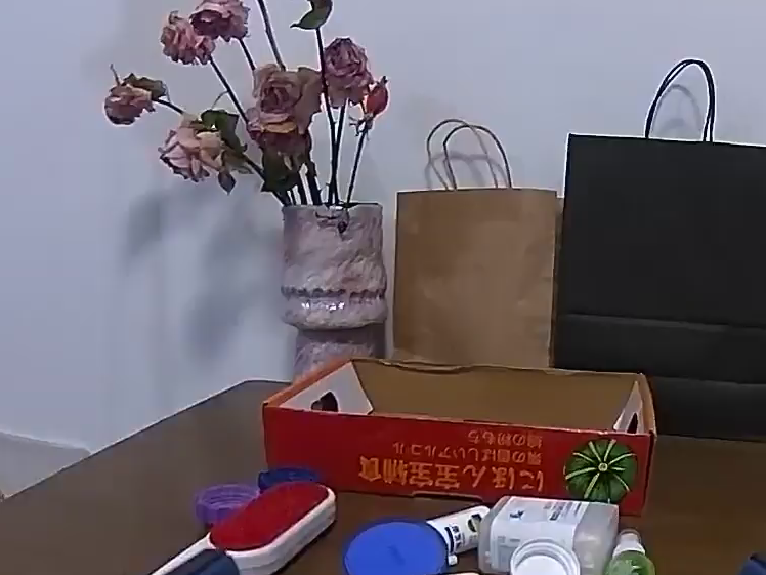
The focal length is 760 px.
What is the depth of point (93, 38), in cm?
99.5
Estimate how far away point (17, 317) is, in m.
1.127
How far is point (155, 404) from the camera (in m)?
1.102
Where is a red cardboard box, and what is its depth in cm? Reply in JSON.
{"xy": [460, 463], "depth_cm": 61.2}
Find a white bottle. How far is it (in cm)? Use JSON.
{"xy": [547, 526], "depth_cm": 48.0}
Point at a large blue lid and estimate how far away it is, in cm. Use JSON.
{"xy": [393, 561], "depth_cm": 46.1}
